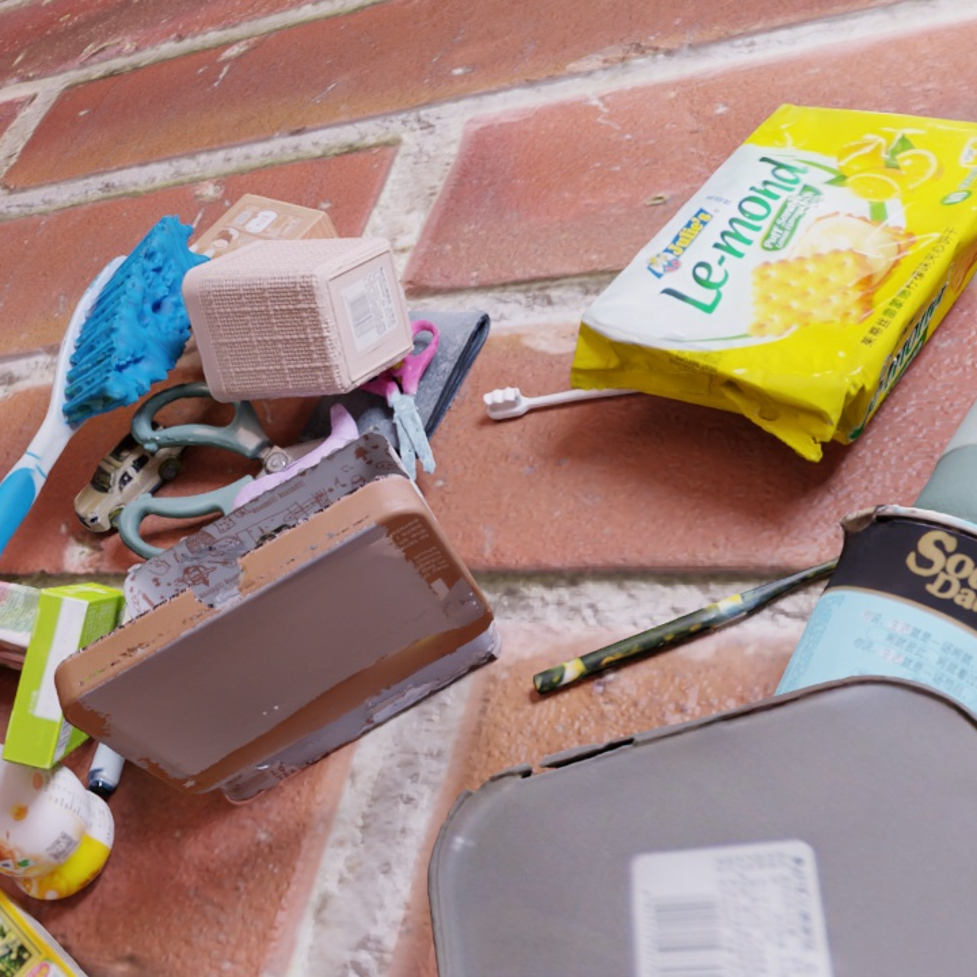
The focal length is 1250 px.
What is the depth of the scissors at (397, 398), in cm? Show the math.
Edges: (416, 319), (410, 480)
Physical size parallel to the image plane ≈ 10.1 cm
Apparent size = √((416 - 410)² + (480 - 319)²) = 161 px
Distance from the camera = focal length × physical size / apparent size = 1250 × 10.1 / 161 = 78.4 cm
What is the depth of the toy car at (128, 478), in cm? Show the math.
Edges: (85, 528), (182, 448)
Physical size parallel to the image plane ≈ 8.8 cm
Apparent size = √((182 - 85)² + (528 - 448)²) = 126 px
Distance from the camera = focal length × physical size / apparent size = 1250 × 8.8 / 126 = 87.3 cm
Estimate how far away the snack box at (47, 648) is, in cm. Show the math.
Edges: (86, 583), (40, 769)
Physical size parallel to the image plane ≈ 10.3 cm
Apparent size = √((86 - 40)² + (769 - 583)²) = 192 px
Distance from the camera = focal length × physical size / apparent size = 1250 × 10.3 / 192 = 67.1 cm
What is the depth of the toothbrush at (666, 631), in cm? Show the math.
Edges: (533, 689), (834, 568)
Physical size parallel to the image plane ≈ 15.8 cm
Apparent size = √((834 - 533)² + (689 - 568)²) = 324 px
Distance from the camera = focal length × physical size / apparent size = 1250 × 15.8 / 324 = 61.0 cm
